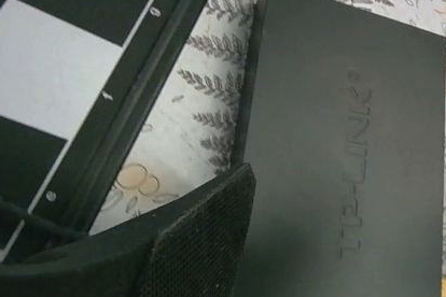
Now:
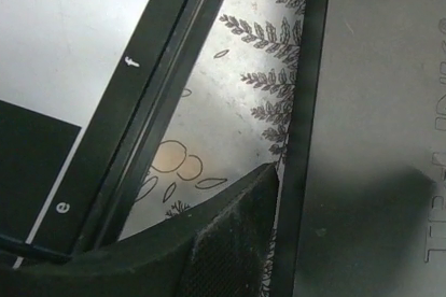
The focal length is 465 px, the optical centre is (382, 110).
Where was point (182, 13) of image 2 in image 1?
[145, 62]
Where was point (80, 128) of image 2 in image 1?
[66, 141]
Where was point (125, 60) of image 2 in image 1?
[103, 94]
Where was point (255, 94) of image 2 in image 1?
[204, 129]
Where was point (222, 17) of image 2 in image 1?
[179, 71]
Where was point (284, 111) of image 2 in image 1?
[227, 143]
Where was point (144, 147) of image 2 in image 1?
[112, 159]
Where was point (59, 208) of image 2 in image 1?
[48, 196]
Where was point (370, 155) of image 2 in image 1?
[290, 171]
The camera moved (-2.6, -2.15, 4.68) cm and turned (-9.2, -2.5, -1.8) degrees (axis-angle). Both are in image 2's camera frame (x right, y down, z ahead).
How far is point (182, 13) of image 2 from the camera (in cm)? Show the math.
In image 1: (145, 62)
Lens distortion: small
With the camera's turn undone = (145, 62) rotated by (9.2, 2.5, 1.8) degrees = (166, -21)
Parallax in y = -21 - 13 = -34 px
Pixels from centre = -21 - 110 = -131 px
Depth = (focal length * move down - pixels from centre * move ahead) / parallax = (465 * (-2.15) - (-131) * 4.68) / (-34) = (-999.75 - (-613.08)) / (-34) = -386.67 / (-34) = 11.4 cm
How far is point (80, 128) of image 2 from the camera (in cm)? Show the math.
In image 1: (66, 141)
Lens distortion: small
With the camera's turn undone = (66, 141) rotated by (9.2, 2.5, 1.8) degrees = (94, 57)
Parallax in y = 57 - 128 = -71 px
Pixels from centre = 57 - 110 = -53 px
Depth = (focal length * move down - pixels from centre * move ahead) / parallax = (465 * (-2.15) - (-53) * 4.68) / (-71) = (-999.75 - (-248.04)) / (-71) = -751.71 / (-71) = 10.6 cm
